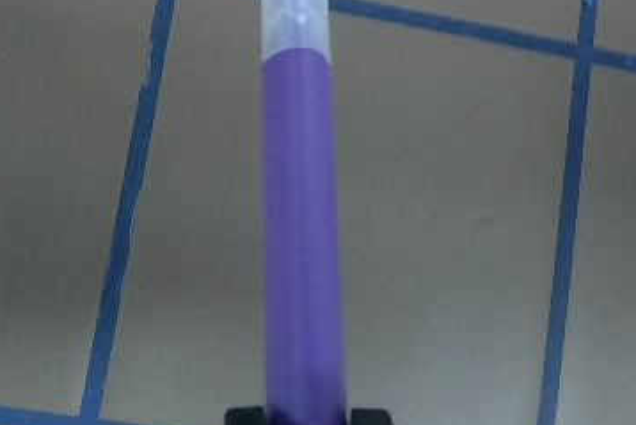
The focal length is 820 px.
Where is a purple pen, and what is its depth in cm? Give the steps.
Pixel: (302, 264)
Endpoints: (265, 214), (335, 212)
Apparent size = √((335 − 265)² + (214 − 212)²) = 70 px
Physical size ≈ 1.4 cm
Depth = focal length × physical size / apparent size = 820 × 1.4 / 70 = 16.4 cm
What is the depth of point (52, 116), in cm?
43.5
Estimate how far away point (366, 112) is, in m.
0.454
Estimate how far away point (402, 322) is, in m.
0.441
